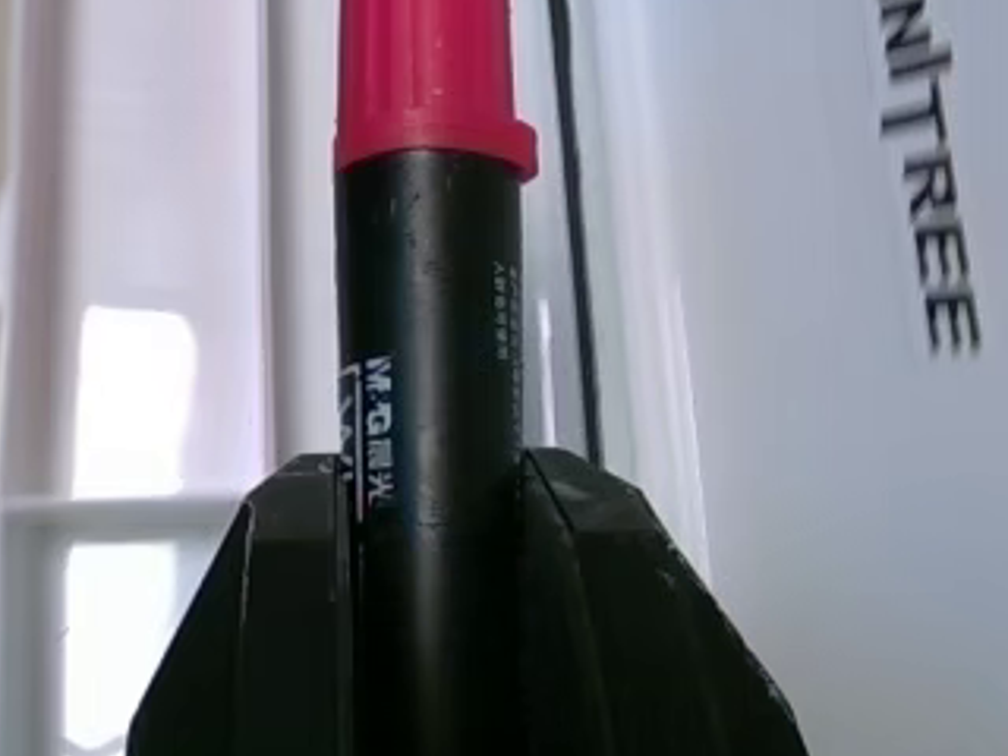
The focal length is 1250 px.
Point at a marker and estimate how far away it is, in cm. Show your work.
Location: (433, 143)
Opposite edges: (351, 461), (518, 461)
Size in the image = 518 - 351 = 167 px
Physical size ≈ 1.6 cm
Depth = focal length × physical size / size in the image = 1250 × 1.6 / 167 = 12.0 cm
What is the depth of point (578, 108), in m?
0.187
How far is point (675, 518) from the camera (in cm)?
16.5
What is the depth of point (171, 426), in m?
0.176
